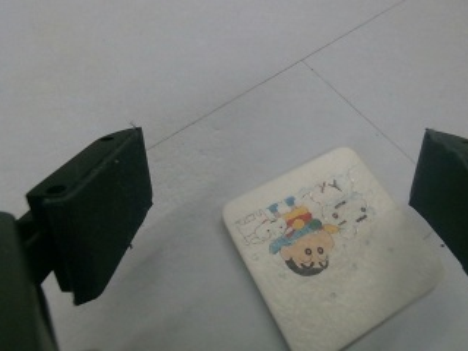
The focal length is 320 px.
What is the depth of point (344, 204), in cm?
11.6
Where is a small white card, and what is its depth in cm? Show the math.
Location: (342, 263)
Edge pixels: (295, 169), (377, 324)
Span in pixels = sqrt((377 - 295)^2 + (324 - 169)^2) = 175 px
True span: about 5.9 cm
Depth = focal length * true span / span in pixels = 320 * 5.9 / 175 = 10.8 cm
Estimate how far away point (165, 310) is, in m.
0.105
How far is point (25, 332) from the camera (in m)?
0.042
